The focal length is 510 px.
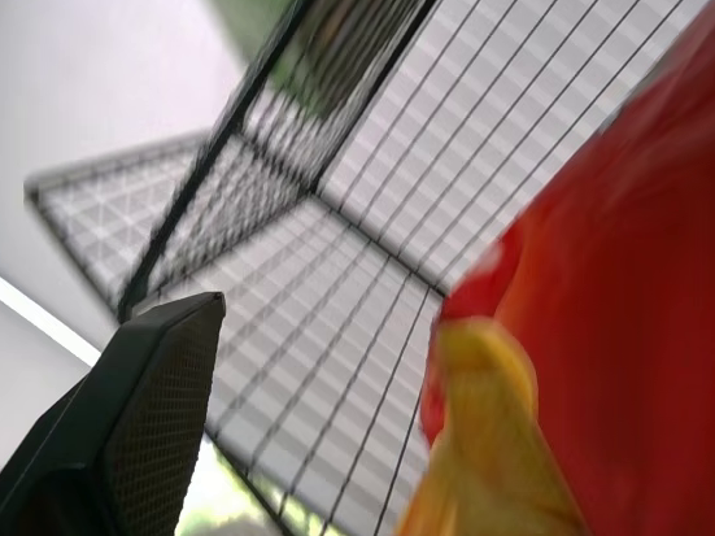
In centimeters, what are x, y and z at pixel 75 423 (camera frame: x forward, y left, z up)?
(6.3, 3.5, -2.0)

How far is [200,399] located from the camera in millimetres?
94

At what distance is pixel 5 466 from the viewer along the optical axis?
0.200 feet

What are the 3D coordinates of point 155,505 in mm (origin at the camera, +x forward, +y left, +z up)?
(72, 29, -34)

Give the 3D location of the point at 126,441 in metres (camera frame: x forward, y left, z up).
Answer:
(0.065, 0.030, -0.022)

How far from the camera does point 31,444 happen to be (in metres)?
0.064

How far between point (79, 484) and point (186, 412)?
27 mm

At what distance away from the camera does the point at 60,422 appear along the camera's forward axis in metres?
0.064

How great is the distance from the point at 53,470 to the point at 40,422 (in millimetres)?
13

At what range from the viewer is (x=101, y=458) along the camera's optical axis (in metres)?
0.060

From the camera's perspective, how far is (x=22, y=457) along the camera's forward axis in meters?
0.062

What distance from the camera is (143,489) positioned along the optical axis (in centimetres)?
6.9

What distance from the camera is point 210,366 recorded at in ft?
0.335

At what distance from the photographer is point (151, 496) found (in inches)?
2.78
